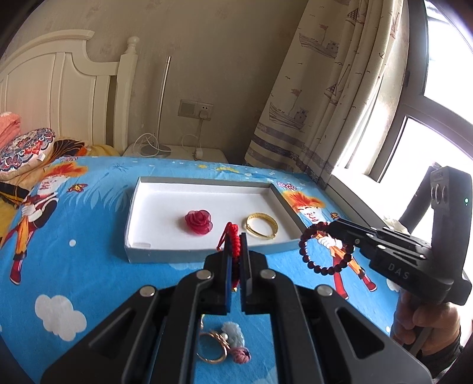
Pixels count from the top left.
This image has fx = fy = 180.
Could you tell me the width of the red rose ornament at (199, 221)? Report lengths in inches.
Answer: Just about 1.6in.
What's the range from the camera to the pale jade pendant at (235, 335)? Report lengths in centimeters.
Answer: The camera is 15.6cm from the pale jade pendant at (235, 335).
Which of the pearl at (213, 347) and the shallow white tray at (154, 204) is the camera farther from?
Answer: The shallow white tray.
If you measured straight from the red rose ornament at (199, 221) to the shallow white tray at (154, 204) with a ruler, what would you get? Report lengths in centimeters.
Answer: 9.9cm or so.
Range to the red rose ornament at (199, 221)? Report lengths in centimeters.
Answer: Estimated at 27.5cm.
